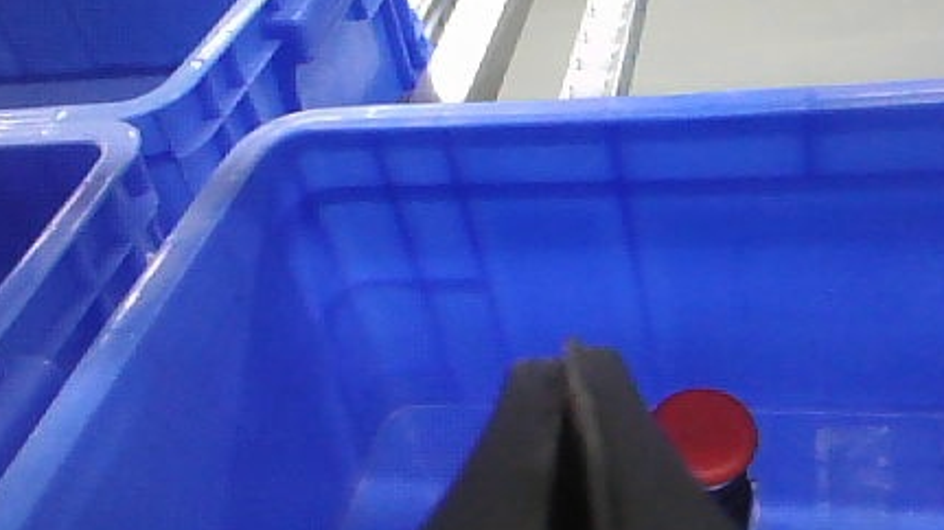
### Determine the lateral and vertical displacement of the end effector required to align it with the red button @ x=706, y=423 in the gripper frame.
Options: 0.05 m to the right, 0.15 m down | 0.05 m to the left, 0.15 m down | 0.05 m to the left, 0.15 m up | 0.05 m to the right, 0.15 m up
0.05 m to the right, 0.15 m down

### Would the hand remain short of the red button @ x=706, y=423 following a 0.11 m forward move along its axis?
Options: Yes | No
Yes

